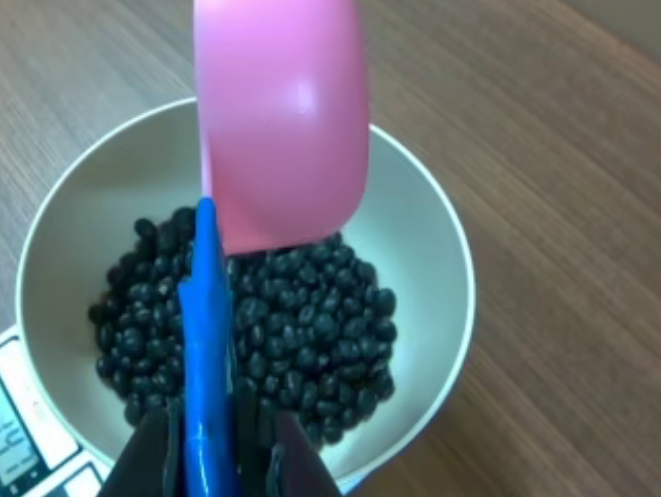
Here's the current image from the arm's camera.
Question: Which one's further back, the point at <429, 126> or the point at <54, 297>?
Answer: The point at <429, 126>.

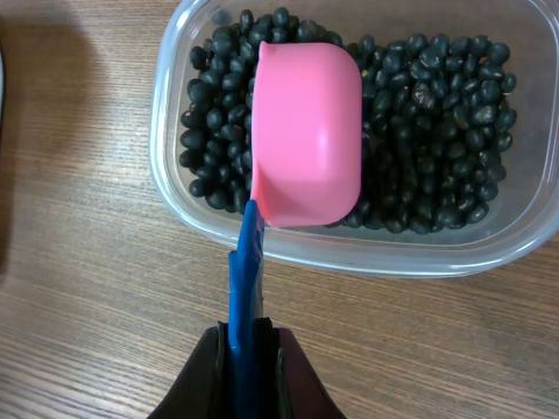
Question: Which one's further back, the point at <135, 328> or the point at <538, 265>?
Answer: The point at <135, 328>.

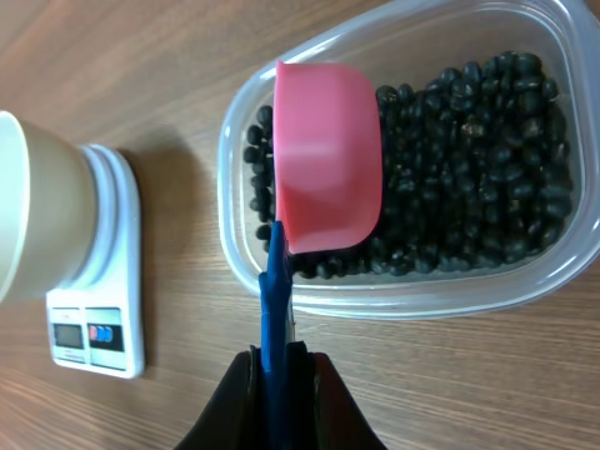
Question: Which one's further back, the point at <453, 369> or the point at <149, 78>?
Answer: The point at <149, 78>.

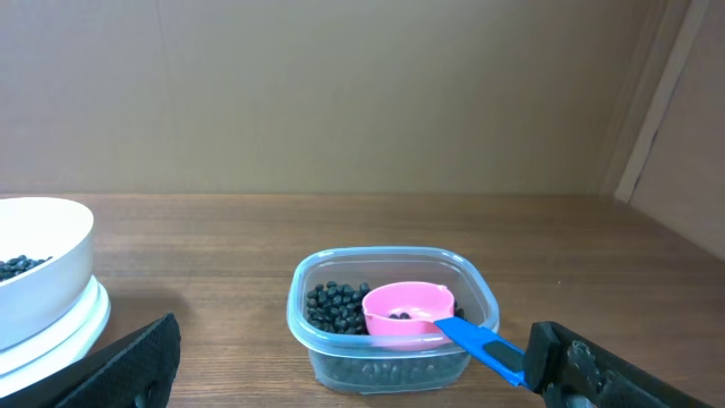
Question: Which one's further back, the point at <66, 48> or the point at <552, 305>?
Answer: The point at <66, 48>.

